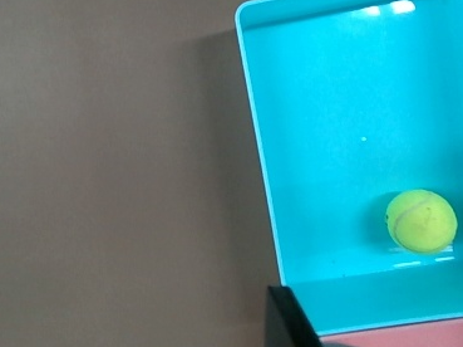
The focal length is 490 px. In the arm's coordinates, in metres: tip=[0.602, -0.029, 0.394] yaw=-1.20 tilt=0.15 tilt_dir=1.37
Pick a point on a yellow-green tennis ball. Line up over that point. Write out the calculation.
Yellow-green tennis ball: at (420, 218)
Where the gripper would land: (190, 158)
Error right in the image: about 0.232 m
Error up in the image: about -0.055 m
Image right, in the arm's axes = (cos(yaw), sin(yaw)) = (cos(-1.20), sin(-1.20)) = (0.362, -0.932)
Image up, in the arm's axes = (-sin(yaw), cos(yaw)) = (0.932, 0.362)
Move = error right * image right + error up * image up = 0.232 * (0.362, -0.932) + (-0.055) * (0.932, 0.362) = (0.033, -0.236) m
Goal = tip + move = (0.602, -0.029) + (0.033, -0.236) = (0.635, -0.265) m
Distance to move = sqrt(0.033^2 + (-0.236)^2) = 0.238 m
Already lined up (within 0.02 m)? 0.238 >= 0.02, so no
